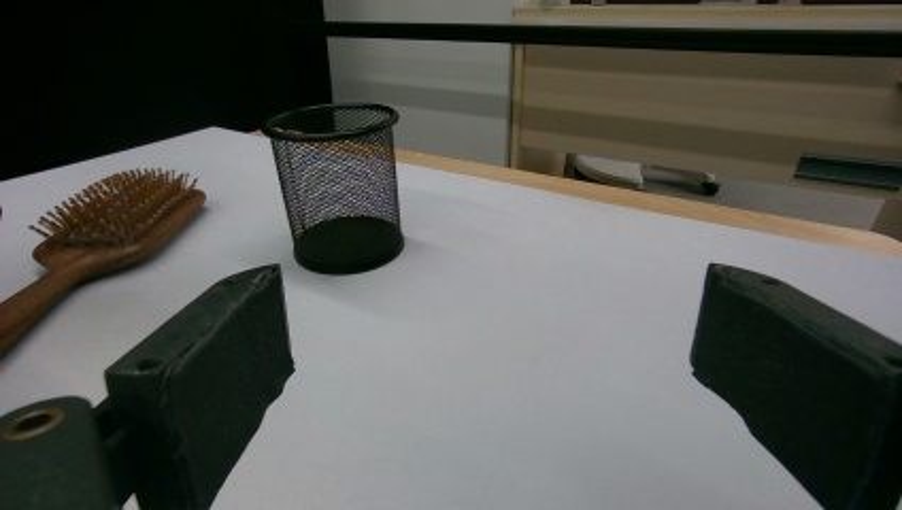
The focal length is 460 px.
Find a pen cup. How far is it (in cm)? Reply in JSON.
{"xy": [332, 143], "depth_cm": 28.0}
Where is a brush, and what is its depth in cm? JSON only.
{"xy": [113, 224], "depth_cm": 34.0}
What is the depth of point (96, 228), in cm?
33.8
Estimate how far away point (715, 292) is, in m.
0.090
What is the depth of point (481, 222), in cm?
39.0
